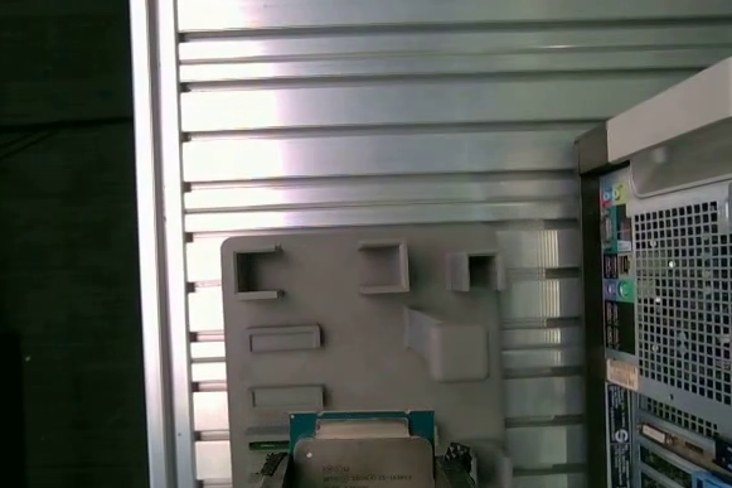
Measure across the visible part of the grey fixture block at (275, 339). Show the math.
Actual size: about 5.6 cm
Edges: (248, 341), (321, 336)
Size in pixels = sqrt((321 - 248)^2 + (341 - 336)^2) = 73 px
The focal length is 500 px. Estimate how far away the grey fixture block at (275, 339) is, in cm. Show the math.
Depth = focal length * actual size / size in pixels = 500 * 5.6 / 73 = 38.4 cm
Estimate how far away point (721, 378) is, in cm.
26.8
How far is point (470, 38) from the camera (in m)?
0.39
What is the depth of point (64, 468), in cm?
121.9
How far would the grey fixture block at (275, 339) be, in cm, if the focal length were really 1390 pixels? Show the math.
Depth = focal length * actual size / size in pixels = 1390 * 5.6 / 73 = 106.6 cm
